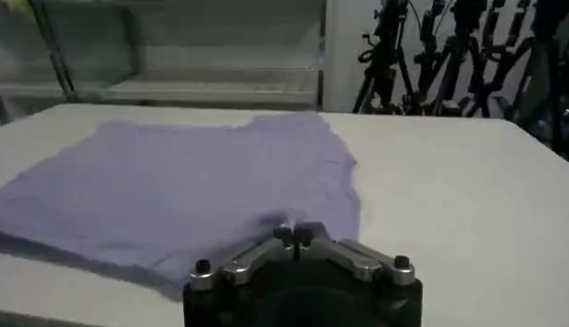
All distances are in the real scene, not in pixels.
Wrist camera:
[INFO] measured distance the spot at (429, 45) to the spot at (434, 225): 92.2 cm
[INFO] estimated depth of the spot at (139, 222): 39.8 cm
[INFO] the spot at (438, 12) ↔ the spot at (139, 222) distance: 114.5 cm
[INFO] camera depth of the spot at (438, 12): 104.7 cm
[INFO] the spot at (434, 225) range from camera: 38.2 cm
[INFO] distance from the spot at (460, 60) to the spot at (43, 99): 205.9 cm
